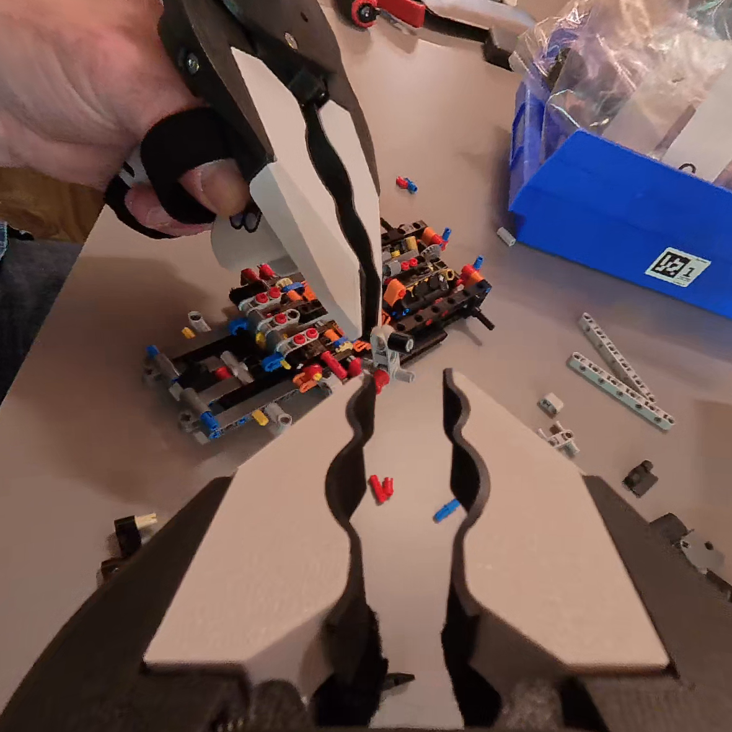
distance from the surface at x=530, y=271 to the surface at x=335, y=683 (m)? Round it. Around 0.33 meters
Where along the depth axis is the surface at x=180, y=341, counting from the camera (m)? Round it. Around 0.30 meters
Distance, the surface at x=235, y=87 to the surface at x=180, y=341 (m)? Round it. Around 0.16 meters
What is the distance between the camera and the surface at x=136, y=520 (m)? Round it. Around 0.22 meters
